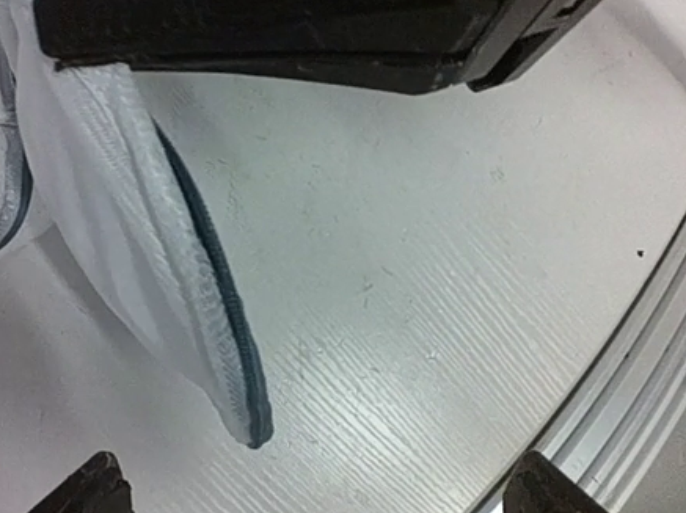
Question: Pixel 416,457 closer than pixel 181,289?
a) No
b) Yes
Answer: a

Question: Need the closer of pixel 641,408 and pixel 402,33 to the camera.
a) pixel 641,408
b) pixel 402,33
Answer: b

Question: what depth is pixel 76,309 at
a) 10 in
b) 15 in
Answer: a

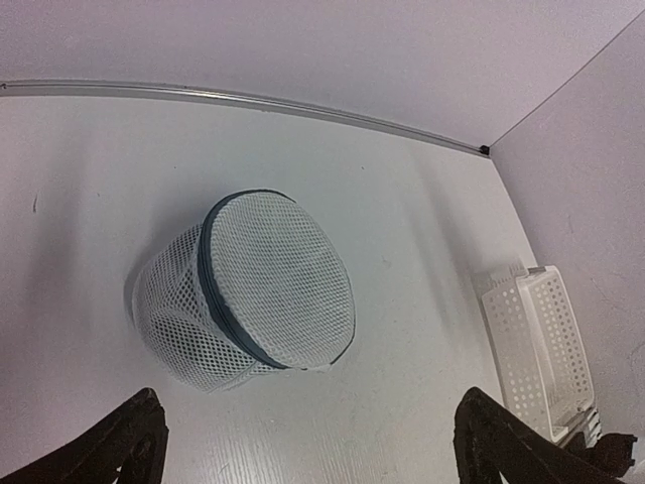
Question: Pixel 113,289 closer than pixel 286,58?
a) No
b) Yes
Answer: b

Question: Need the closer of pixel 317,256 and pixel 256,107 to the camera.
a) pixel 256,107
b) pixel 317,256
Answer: b

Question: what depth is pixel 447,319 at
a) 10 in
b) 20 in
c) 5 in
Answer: b

